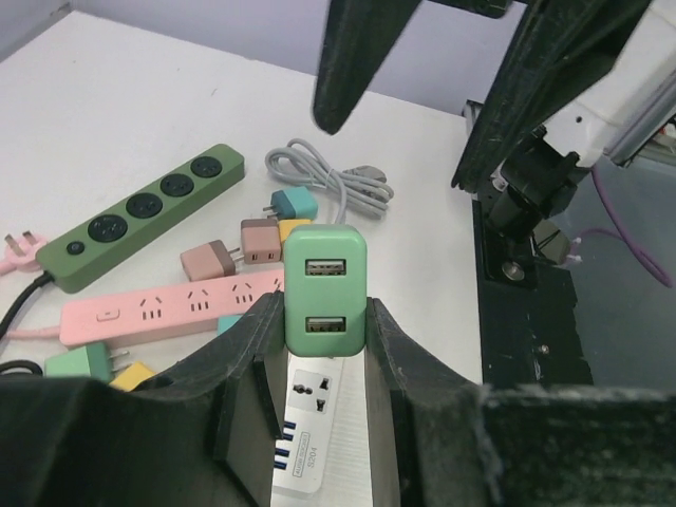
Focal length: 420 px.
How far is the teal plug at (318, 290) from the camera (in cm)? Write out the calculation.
True size ≈ 2.5 cm
Edge pixels: (284, 290), (365, 290)
Size in pixels = 365 - 284 = 81 px
Distance from the camera = focal length * true size / size in pixels = 420 * 2.5 / 81 = 13.0 cm
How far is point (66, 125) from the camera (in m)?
0.532
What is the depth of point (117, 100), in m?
0.579
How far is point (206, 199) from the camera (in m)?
0.494
